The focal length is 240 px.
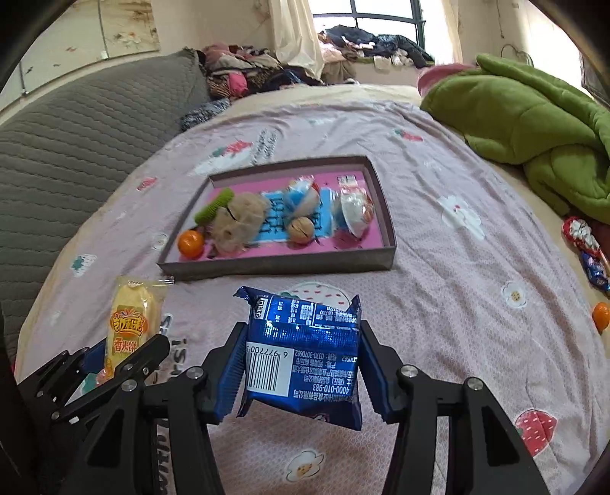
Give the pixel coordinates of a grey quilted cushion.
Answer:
(76, 133)

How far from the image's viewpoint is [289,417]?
0.511 feet

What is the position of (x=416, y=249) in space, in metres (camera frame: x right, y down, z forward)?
(0.136, -0.020, 0.256)

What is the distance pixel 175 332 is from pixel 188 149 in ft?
2.112

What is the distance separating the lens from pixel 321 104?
0.743 metres

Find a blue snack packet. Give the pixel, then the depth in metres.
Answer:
(303, 350), 0.096 metres

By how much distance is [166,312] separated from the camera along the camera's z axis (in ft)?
0.829

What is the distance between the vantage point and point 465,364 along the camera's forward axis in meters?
0.155

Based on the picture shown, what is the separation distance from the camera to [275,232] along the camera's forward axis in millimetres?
312

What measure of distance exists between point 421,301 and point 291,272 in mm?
144

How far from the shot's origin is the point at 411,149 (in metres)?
0.419

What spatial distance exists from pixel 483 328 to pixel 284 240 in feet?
0.832

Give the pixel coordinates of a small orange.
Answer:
[601, 315]

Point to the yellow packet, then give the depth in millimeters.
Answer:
(130,324), 134 millimeters

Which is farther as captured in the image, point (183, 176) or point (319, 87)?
point (319, 87)

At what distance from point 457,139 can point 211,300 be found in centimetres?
61.3

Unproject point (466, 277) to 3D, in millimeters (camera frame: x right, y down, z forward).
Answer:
(181, 12, 212)

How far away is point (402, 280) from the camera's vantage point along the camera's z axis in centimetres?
23.1

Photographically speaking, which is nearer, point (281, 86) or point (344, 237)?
point (344, 237)

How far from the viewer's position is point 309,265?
25.3 centimetres

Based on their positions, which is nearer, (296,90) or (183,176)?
(183,176)
